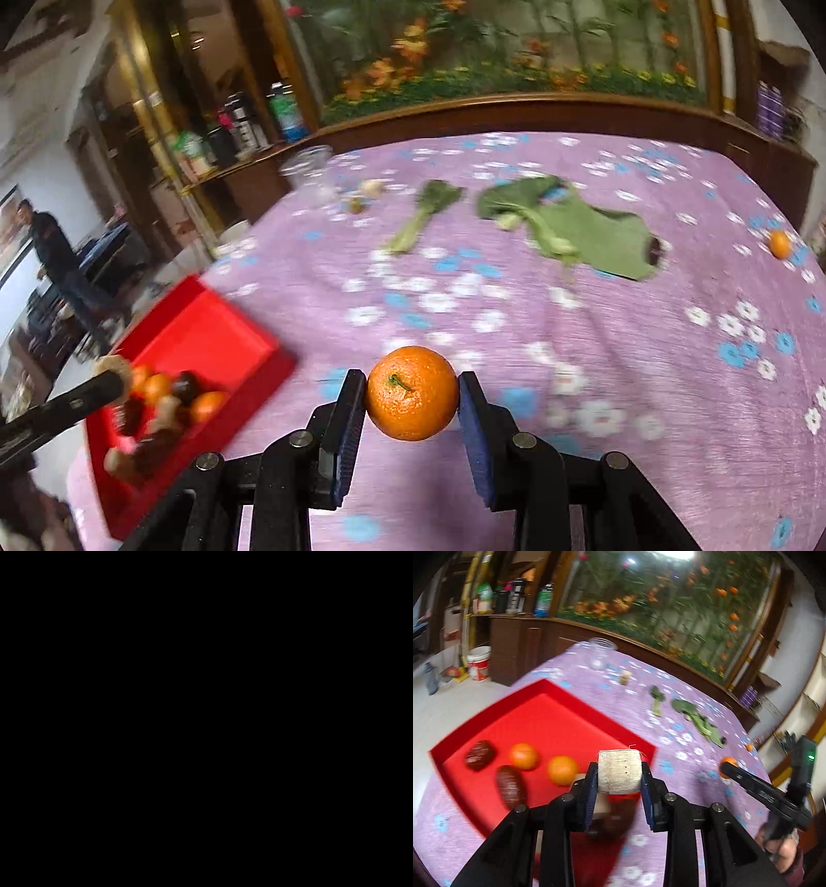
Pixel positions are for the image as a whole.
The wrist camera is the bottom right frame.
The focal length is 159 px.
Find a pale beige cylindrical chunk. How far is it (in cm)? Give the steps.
Position in the image: (620, 771)
Endpoints: (597, 772), (642, 772)
Span in pixels = 642 - 597 = 45 px
Physical span ~ 3.1 cm
Distance = focal length * physical span / span in pixels = 159 * 3.1 / 45 = 11.0 cm
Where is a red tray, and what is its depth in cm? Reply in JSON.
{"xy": [547, 719], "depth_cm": 23.5}
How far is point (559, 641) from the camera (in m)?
1.17
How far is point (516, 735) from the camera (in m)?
0.19
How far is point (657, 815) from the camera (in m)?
0.07
